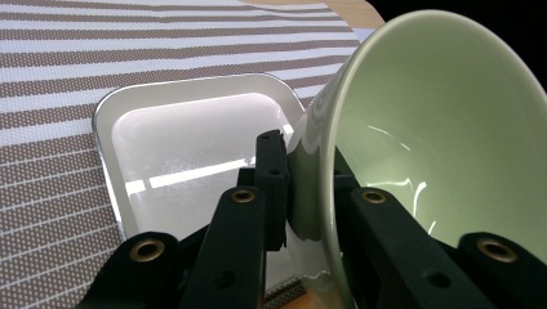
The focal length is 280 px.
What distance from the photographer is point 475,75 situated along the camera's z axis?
102 millimetres

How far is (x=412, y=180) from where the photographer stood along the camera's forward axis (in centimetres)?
13.2

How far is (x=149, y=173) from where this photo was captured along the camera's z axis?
0.177 metres

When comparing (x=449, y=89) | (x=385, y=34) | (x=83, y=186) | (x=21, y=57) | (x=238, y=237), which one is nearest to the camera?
(x=238, y=237)

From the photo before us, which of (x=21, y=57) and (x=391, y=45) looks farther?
(x=21, y=57)

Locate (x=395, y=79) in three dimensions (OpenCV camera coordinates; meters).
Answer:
(0.048, -0.030, 0.111)

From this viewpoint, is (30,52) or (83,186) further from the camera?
(30,52)

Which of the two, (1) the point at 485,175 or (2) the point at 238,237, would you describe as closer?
(2) the point at 238,237

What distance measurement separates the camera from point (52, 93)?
0.588ft

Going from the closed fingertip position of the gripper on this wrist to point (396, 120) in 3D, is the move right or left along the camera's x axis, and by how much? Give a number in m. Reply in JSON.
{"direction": "right", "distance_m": 0.047}

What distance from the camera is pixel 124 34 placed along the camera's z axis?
221mm

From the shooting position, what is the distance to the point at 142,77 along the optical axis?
0.685 ft

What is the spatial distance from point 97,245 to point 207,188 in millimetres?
68

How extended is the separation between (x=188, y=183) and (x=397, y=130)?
0.129 meters

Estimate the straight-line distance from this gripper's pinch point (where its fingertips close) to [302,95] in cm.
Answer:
16.4

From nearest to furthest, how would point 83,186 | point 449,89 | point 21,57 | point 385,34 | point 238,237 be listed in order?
1. point 238,237
2. point 385,34
3. point 449,89
4. point 83,186
5. point 21,57

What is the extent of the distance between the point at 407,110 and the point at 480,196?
4.6 centimetres

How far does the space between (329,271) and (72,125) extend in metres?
0.181

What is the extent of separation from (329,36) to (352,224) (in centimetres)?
30.5

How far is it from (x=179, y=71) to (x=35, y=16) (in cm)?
10.4

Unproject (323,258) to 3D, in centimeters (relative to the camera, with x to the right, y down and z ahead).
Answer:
(1.3, 2.7, 7.4)

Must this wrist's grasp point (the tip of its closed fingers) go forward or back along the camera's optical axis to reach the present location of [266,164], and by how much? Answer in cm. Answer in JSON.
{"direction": "back", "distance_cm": 2.5}

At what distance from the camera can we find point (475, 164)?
0.116 m

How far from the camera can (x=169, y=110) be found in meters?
0.203

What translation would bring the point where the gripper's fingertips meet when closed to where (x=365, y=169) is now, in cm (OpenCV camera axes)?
(3.5, 0.5, 2.5)

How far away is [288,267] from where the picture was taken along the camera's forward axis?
17.9 cm

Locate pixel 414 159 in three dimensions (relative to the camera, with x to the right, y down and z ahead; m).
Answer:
(0.067, 0.002, 0.132)
